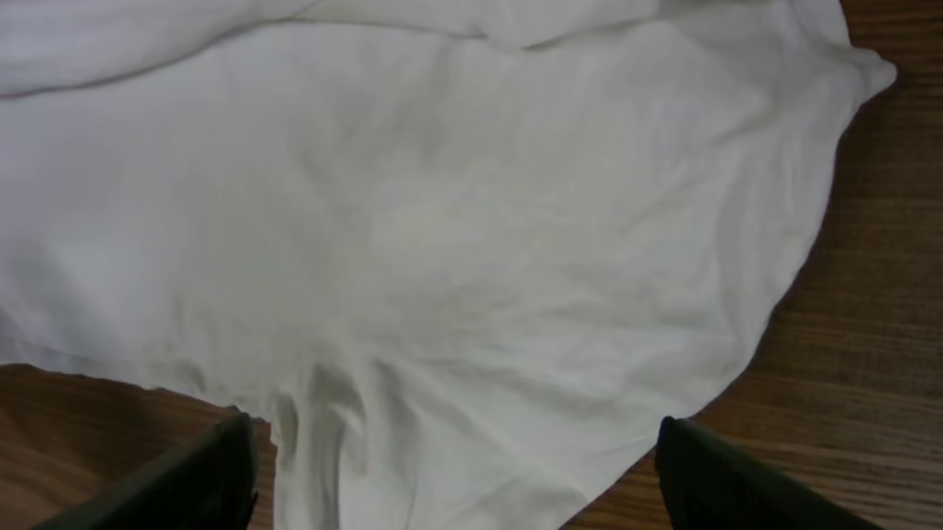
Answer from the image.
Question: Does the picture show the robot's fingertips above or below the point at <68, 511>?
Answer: Above

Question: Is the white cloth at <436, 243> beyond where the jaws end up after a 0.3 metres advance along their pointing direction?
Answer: Nope

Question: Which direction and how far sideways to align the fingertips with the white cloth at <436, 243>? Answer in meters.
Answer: Left: 0.015 metres

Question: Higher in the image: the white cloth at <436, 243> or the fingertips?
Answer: The white cloth at <436, 243>

